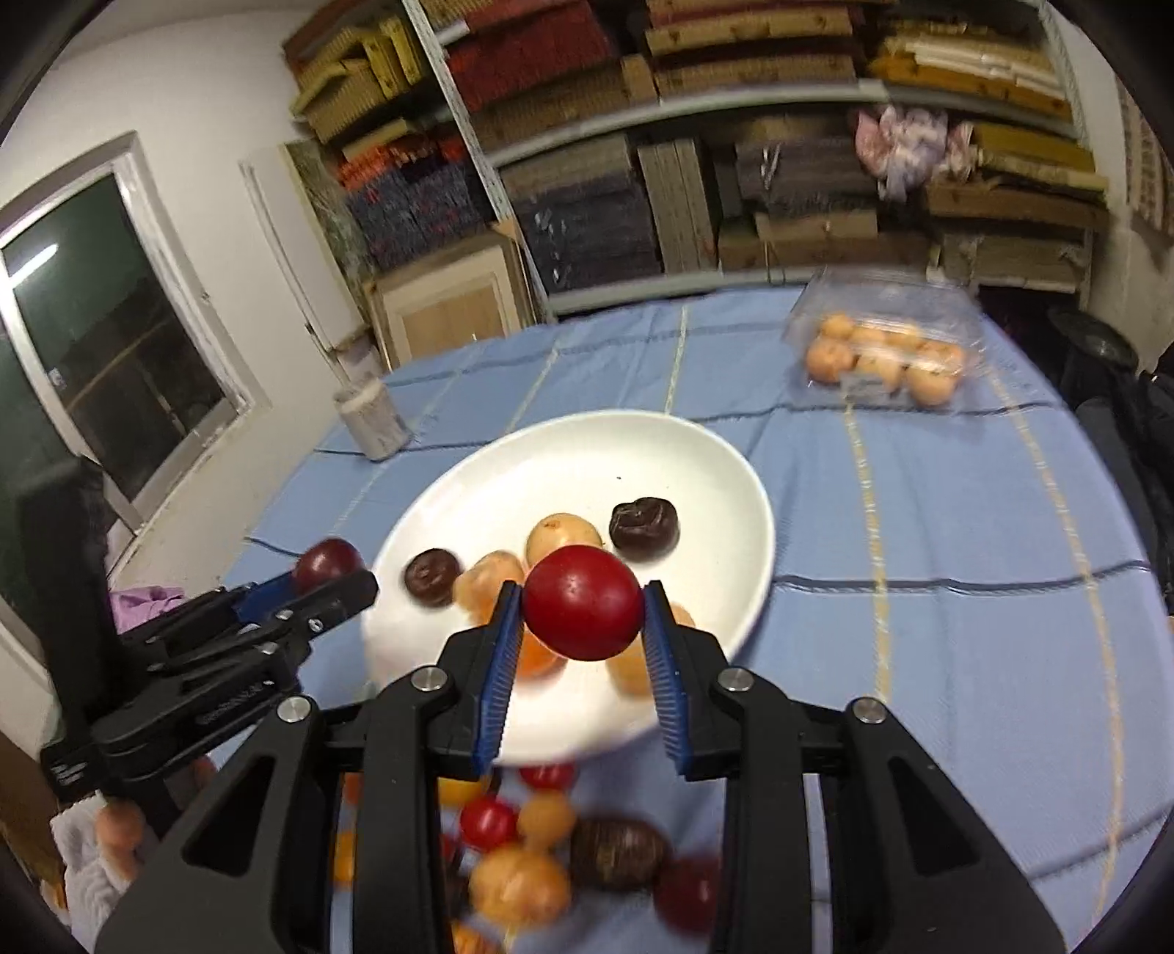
The small red tomato at (580, 597) — how wide is it in reality? Report lengths in centimeters. No need to be exact. Answer: 3 cm
Guess how far the small red tomato at (580, 597) is from the lens. Report lengths in centimeters. No need to be exact. Answer: 11 cm
Give me the depth of the white oval plate. Report lengths in centimeters. No need to be exact. Answer: 35 cm
please estimate depth for the bright red fruit at (332, 558)
Report lengths in centimeters. No need to be exact. Answer: 18 cm
